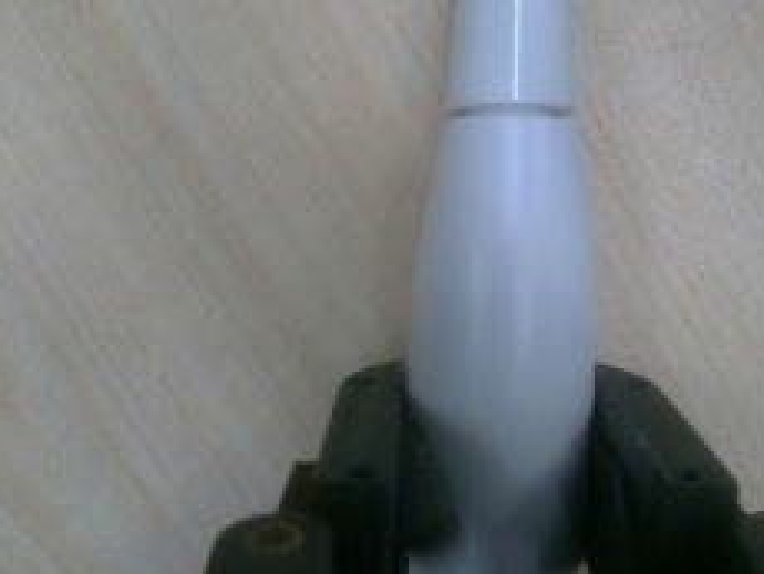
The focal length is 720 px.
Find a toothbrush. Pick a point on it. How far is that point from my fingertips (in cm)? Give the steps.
Where the fingertips would meet: pixel (481, 413), depth ≈ 11.2 cm
Toothbrush: pixel (499, 356), depth ≈ 8.0 cm
Ahead = object depth − fingertip depth = 8.0 − 11.2 = -3.2 cm
Right of the fingertips ≈ 0.0 cm
Down from the fingertips ≈ -0.8 cm
Straight-line distance = √(ahead² + right² + down²) = √((-3.2)² + 0.0² + (-0.8)²) = 3.3 cm
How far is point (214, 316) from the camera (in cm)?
10.9
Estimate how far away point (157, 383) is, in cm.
11.1
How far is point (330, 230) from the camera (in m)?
0.105
